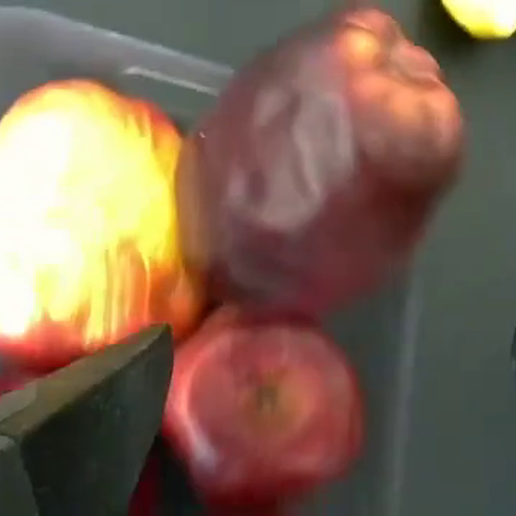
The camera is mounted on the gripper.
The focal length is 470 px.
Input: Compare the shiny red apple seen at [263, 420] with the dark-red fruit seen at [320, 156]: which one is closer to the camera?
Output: It's the dark-red fruit.
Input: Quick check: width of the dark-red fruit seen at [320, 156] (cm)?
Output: Around 7.5 centimeters across.
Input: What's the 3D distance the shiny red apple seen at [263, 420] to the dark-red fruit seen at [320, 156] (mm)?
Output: The distance is about 74 millimeters.
